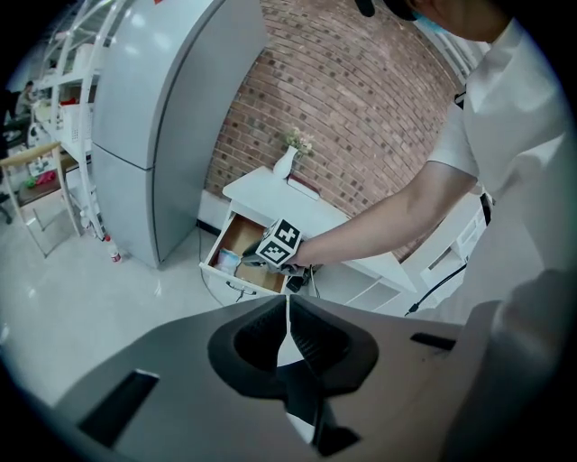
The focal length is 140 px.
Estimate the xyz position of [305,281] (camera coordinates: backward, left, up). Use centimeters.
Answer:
(-146.6, -17.3, -59.6)

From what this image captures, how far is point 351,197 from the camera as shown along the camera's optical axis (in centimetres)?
115.2

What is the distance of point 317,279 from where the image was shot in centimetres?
140.6

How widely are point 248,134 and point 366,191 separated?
3.606 feet

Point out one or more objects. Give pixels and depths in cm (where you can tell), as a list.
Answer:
- tall grey cabinet (171,118)
- brick wall (360,118): 80.2 cm
- drawer (262,277): 61.8 cm
- white vase (284,164): 91.9 cm

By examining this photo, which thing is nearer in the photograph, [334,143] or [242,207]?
[242,207]

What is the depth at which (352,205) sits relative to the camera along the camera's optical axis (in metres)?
1.193

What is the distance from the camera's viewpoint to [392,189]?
108.3 cm

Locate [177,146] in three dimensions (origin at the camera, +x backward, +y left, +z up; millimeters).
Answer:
(-493, 548, 401)

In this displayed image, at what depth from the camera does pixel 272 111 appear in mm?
812

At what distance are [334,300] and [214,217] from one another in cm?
136.0

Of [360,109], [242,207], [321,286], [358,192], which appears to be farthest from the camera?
[321,286]

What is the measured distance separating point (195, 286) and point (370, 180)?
5.456ft

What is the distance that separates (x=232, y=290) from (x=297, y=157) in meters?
1.087

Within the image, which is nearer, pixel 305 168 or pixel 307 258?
pixel 307 258

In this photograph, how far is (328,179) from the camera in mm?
1076

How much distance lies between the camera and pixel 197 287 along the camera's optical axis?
86.1 centimetres

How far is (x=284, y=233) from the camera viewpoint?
0.295 meters
